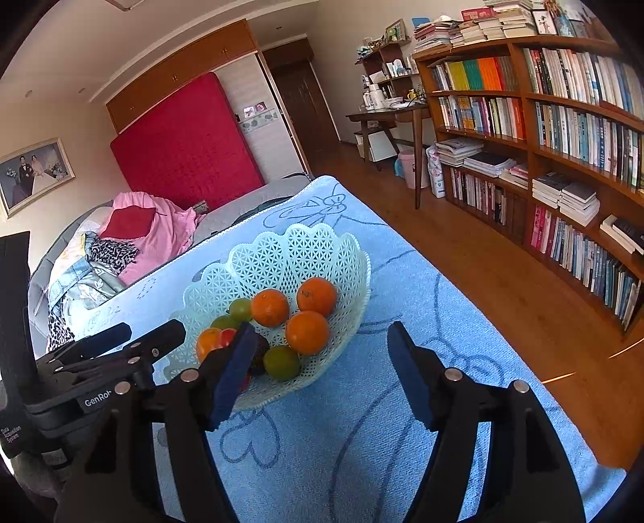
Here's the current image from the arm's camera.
Which one is farther, camera-wise: the blue towel near column 341, row 449 or the light blue lattice basket near column 273, row 262?
the light blue lattice basket
dist the light blue lattice basket near column 273, row 262 to the blue towel near column 341, row 449 (meters)? Round it.
0.22 m
I'm curious how wide the orange near column 307, row 329 is. In meters, please. Round it.
0.03 m
